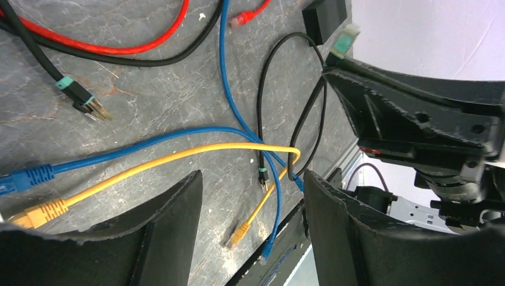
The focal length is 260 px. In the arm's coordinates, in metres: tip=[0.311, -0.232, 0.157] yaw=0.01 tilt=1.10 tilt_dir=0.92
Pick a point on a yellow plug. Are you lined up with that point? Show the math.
Yellow plug: pixel (37, 214)
Going straight down, the gripper lands at: (133, 153)
Offset right in the picture ~ -0.075 m
Offset up in the picture ~ -0.034 m
Picture right, in the arm's axes = (cos(yaw), sin(yaw)) = (cos(0.01), sin(0.01)) = (1.000, 0.010)
Picture up, in the arm's axes = (-sin(yaw), cos(yaw)) = (-0.010, 1.000)
Move = offset right * picture right + offset up * picture up = -0.075 * (1.000, 0.010) + (-0.034) * (-0.010, 1.000) = (-0.075, -0.035) m
Target = tip + move = (0.311, -0.232) + (-0.075, -0.035) = (0.236, -0.267) m
Length of the move = sqrt((-0.075)**2 + (-0.035)**2) = 0.083 m
Lined up (within 0.02 m)? 0.083 >= 0.02, so no
